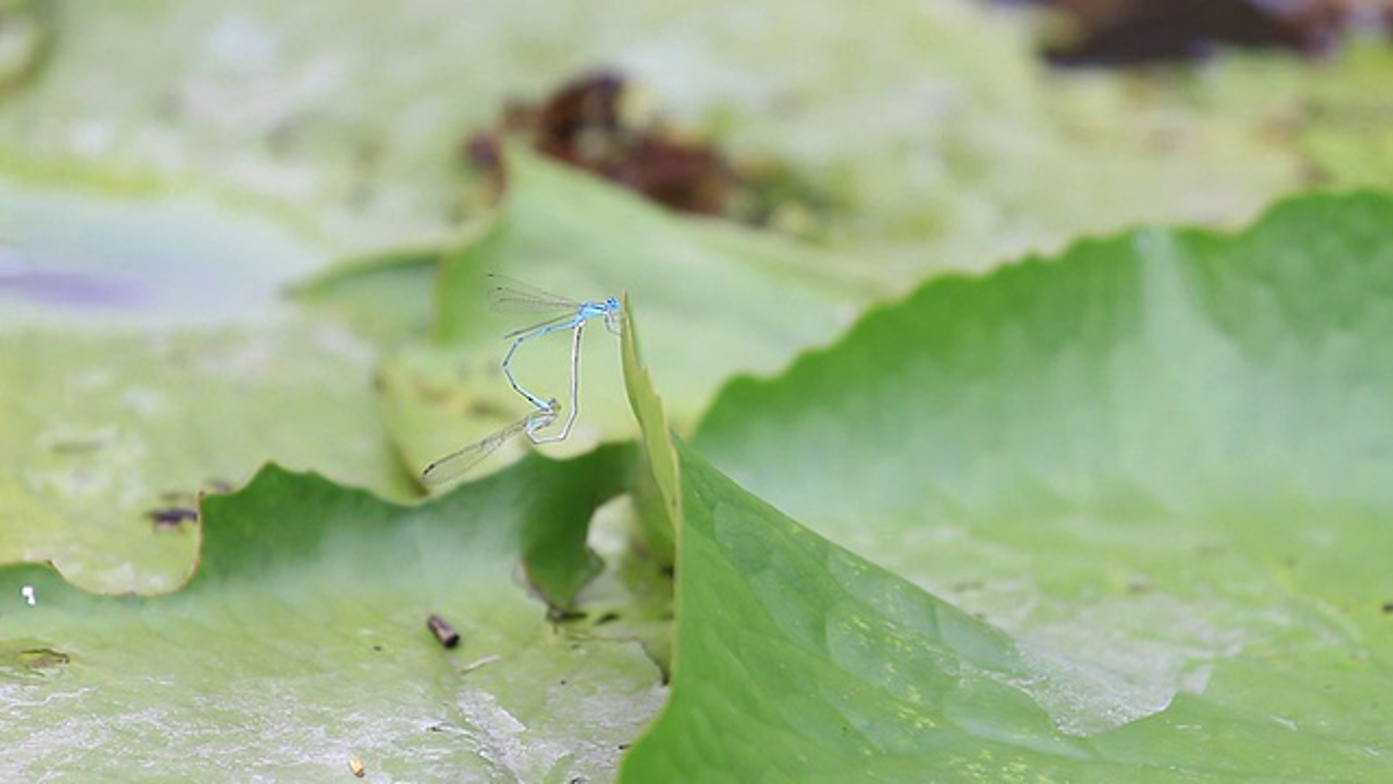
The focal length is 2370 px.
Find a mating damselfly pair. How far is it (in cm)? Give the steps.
Pixel: (540, 408)
Endpoints: (442, 482), (571, 299)
Apparent size = √((571 - 442)² + (482 - 299)²) = 224 px
Physical size ≈ 3.4 cm
Depth = focal length · physical size / apparent size = 2370 · 3.4 / 224 = 36.0 cm
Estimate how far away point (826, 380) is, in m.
0.342
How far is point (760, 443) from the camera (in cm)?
34.0
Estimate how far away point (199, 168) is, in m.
0.483
